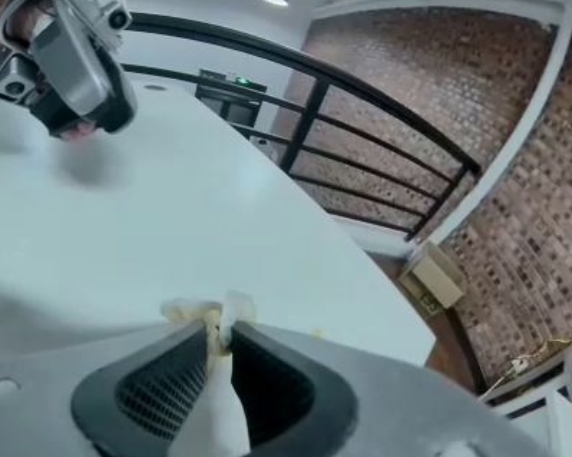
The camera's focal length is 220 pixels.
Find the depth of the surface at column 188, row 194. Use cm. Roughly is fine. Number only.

20

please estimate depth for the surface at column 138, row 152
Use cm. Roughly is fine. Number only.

21

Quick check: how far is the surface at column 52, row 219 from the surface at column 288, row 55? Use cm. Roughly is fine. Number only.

101

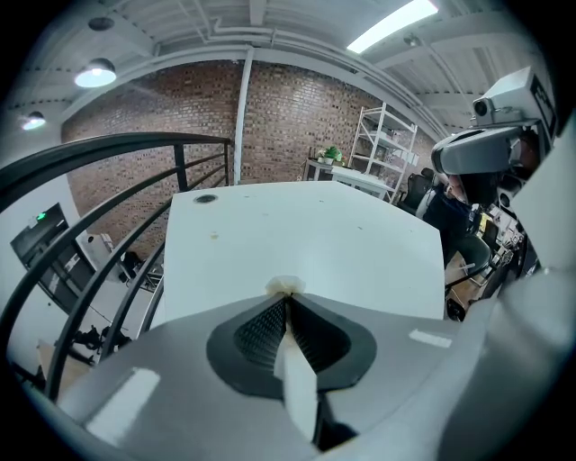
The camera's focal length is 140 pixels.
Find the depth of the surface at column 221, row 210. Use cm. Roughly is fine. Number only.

29

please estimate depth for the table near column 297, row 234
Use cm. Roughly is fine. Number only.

25

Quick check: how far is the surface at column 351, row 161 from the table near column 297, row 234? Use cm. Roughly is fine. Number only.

294

